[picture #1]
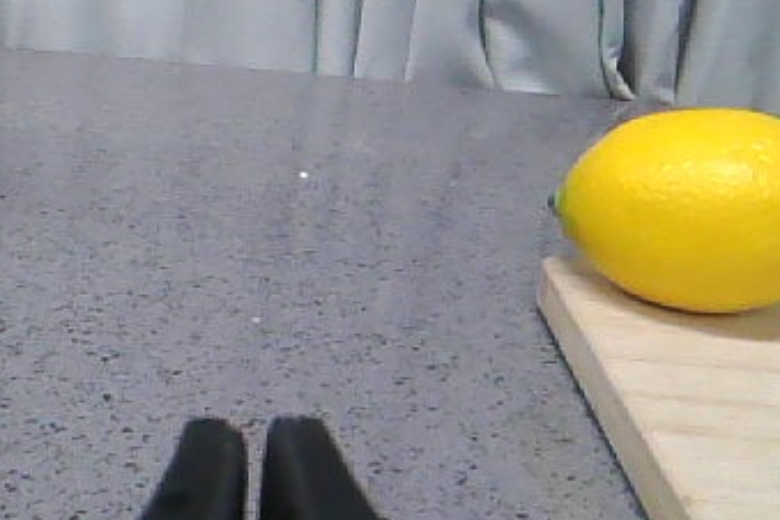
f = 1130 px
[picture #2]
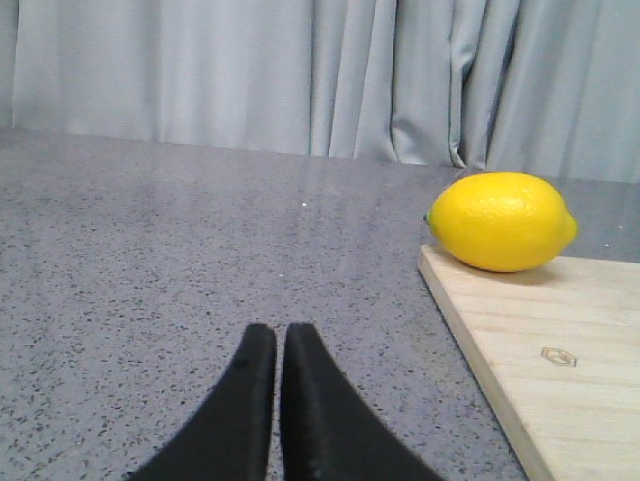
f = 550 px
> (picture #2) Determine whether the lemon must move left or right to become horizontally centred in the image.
Left
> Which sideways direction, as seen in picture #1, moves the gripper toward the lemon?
Right
